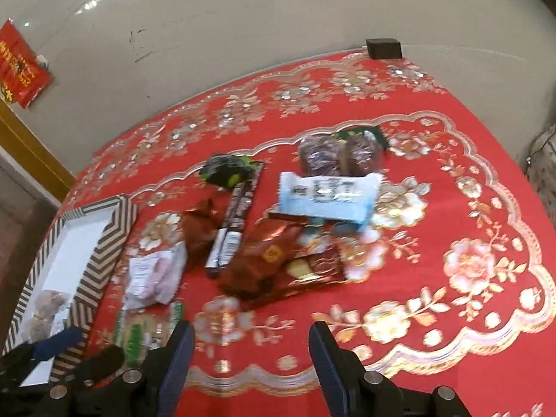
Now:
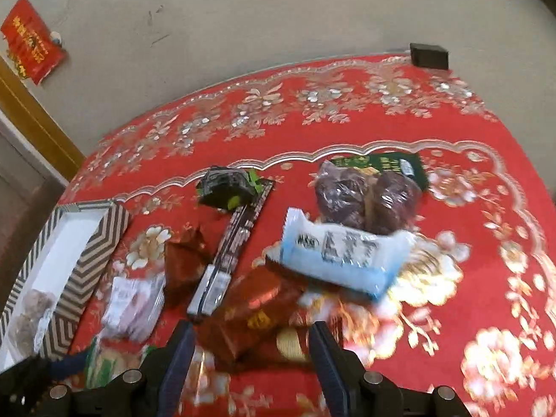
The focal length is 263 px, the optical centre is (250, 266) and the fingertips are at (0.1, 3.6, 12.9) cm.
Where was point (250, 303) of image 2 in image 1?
[264, 240]
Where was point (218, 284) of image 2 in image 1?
[231, 240]
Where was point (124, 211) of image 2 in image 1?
[132, 205]
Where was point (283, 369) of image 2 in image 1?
[299, 293]
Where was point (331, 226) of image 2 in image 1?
[316, 177]
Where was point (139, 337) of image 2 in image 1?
[164, 299]
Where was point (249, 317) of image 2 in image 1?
[265, 251]
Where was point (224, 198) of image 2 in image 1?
[226, 177]
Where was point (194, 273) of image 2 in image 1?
[209, 234]
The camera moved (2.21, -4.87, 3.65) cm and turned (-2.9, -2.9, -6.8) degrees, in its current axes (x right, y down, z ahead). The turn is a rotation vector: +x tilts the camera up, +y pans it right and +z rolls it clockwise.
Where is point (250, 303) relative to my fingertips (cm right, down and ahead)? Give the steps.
Match in image 1: (264, 240)
Lens distortion: small
Without the rotation = (264, 240) rotated by (2.9, 2.9, 6.8) degrees = (281, 229)
Shift in y = 229 − 303 = -74 px
Pixels from centre = 229 − 266 = -37 px
Depth = (focal length × move down − pixels from centre × move ahead) ÷ shift = (263 × (-4.87) − (-37) × 3.65) ÷ (-74) = (-1280.81 − (-135.05)) ÷ (-74) = -1145.76 ÷ (-74) = 15.5 cm
Right of the camera = (x − centre x) × depth ÷ focal length = (250 − 250) × 15.5 ÷ 263 = 0.0 cm
Down from the camera = (y − centre y) × depth ÷ focal length = (303 − 266) × 15.5 ÷ 263 = 2.2 cm
From the fingertips = (right, down, depth) − fingertips = (0.0, 2.2, 15.5) − (0.1, 3.6, 12.9) = (-0.1, -1.4, 2.6) cm
If I closed now, would that point be between the fingertips? no
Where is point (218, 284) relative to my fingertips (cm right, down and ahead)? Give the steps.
Match in image 1: (231, 240)
Lens distortion: small
Without the rotation = (231, 240) rotated by (2.9, 2.9, 6.8) degrees = (248, 225)
Shift in y = 225 − 284 = -59 px
Pixels from centre = 225 − 266 = -41 px
Depth = (focal length × move down − pixels from centre × move ahead) ÷ shift = (263 × (-4.87) − (-41) × 3.65) ÷ (-59) = (-1280.81 − (-149.65)) ÷ (-59) = -1131.16 ÷ (-59) = 19.2 cm
Right of the camera = (x − centre x) × depth ÷ focal length = (218 − 250) × 19.2 ÷ 263 = -2.3 cm
Down from the camera = (y − centre y) × depth ÷ focal length = (284 − 266) × 19.2 ÷ 263 = 1.3 cm
From the fingertips = (right, down, depth) − fingertips = (-2.3, 1.3, 19.2) − (0.1, 3.6, 12.9) = (-2.4, -2.3, 6.3) cm
If I closed now, would that point be between the fingertips? no
